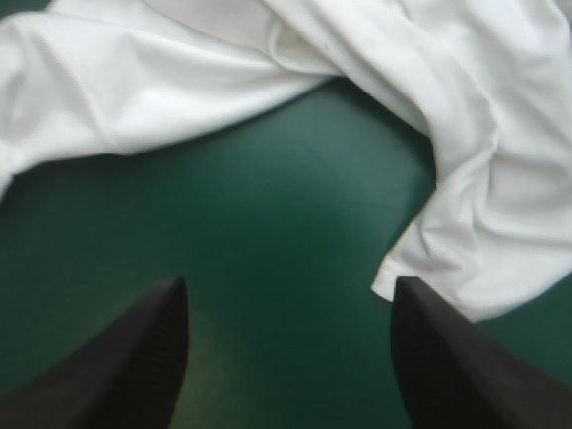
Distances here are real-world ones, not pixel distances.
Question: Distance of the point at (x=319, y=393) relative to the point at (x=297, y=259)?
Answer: I'd say 7.8 centimeters.

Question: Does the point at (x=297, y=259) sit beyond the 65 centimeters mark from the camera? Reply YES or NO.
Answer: NO.

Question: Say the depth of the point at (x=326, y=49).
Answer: Somewhere near 27.3 centimeters.

